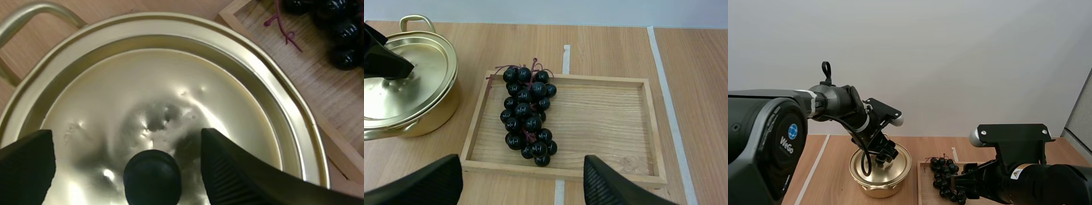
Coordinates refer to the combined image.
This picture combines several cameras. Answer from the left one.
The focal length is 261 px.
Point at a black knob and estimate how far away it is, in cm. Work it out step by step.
Position in the image: (152, 182)
Edges: (124, 188), (181, 179)
Apparent span = sqrt((181 - 124)**2 + (188 - 179)**2) = 58 px
True span ~ 2.4 cm
Depth = focal length * true span / apparent span = 261 * 2.4 / 58 = 10.8 cm
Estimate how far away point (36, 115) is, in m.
0.138
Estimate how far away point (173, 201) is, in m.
0.105
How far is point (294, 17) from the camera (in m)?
0.211
